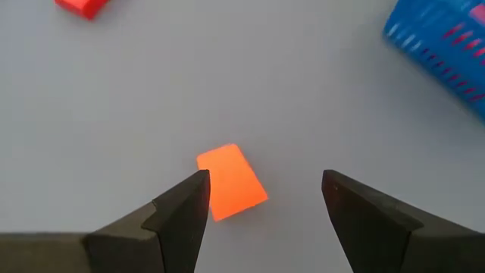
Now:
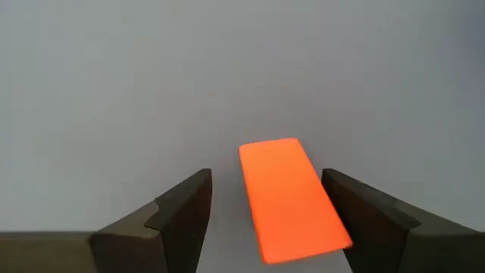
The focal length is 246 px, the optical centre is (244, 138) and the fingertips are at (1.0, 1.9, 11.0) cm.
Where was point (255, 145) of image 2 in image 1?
[208, 153]
